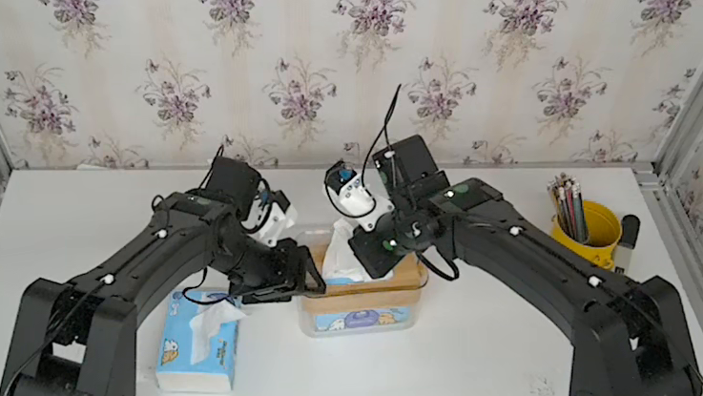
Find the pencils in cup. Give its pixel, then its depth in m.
(566, 196), 0.970 m
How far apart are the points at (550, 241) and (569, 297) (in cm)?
7.4
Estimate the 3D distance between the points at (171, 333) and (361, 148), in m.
0.501
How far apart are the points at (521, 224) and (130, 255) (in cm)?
36.8
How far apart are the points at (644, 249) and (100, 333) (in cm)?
88.3
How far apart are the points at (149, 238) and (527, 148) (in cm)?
81.9
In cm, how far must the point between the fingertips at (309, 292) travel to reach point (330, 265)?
5.5
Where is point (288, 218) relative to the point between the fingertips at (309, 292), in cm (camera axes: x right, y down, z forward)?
-2.8, -10.1, -2.1
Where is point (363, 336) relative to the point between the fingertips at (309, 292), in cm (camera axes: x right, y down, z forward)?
7.8, 6.7, 4.5
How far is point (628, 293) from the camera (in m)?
0.577
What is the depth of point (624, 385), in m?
0.554
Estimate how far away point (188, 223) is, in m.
0.705
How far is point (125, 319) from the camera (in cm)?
54.6
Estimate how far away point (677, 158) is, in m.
1.241
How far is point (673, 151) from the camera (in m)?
1.232
